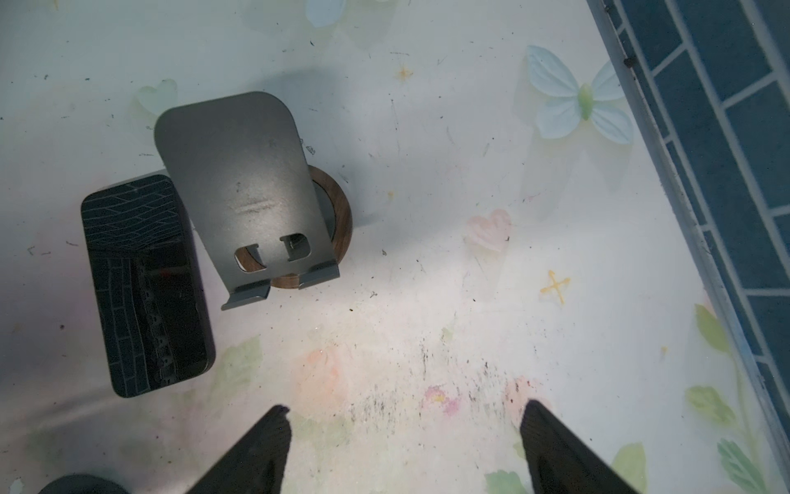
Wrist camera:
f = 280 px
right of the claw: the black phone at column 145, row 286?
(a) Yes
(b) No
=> b
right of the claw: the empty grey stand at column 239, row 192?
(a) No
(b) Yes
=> a
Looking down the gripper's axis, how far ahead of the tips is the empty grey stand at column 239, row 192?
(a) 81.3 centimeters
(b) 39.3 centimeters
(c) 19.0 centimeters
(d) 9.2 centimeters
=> d
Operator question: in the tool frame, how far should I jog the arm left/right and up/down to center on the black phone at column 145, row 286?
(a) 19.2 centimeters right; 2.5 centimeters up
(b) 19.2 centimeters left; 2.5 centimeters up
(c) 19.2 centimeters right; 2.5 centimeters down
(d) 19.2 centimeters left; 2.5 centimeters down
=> d
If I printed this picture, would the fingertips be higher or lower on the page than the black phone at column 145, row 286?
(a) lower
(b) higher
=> a
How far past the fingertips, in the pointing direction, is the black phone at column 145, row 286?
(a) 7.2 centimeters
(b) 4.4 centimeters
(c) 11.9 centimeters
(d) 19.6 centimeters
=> c
